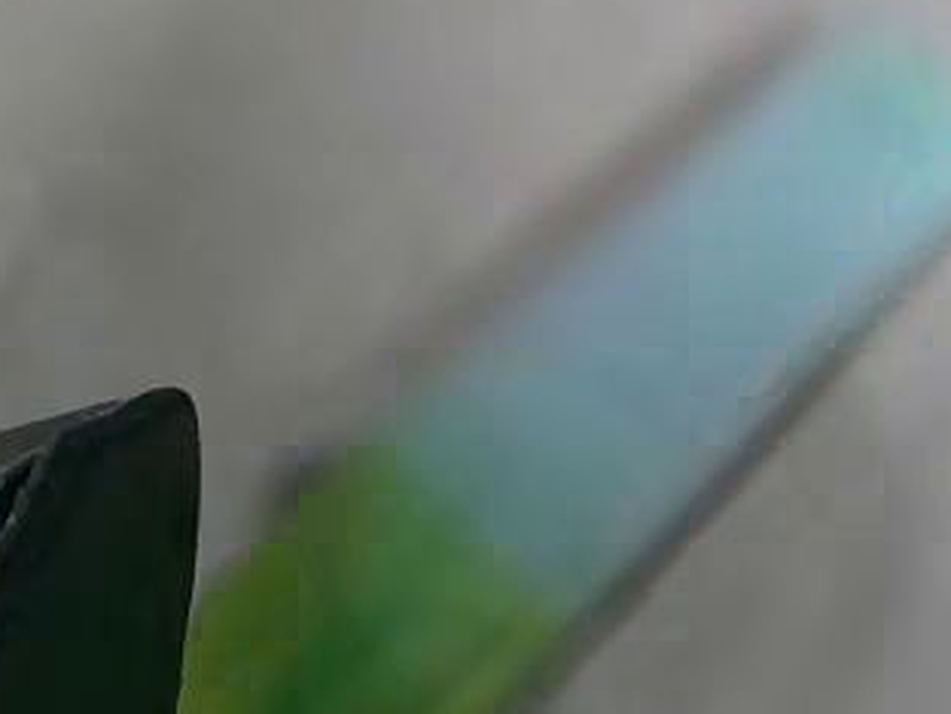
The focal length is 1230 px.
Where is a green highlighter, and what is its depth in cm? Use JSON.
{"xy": [437, 575], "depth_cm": 11.0}
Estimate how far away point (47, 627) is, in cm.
7.0
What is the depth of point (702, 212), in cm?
13.6
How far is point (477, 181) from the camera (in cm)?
13.9
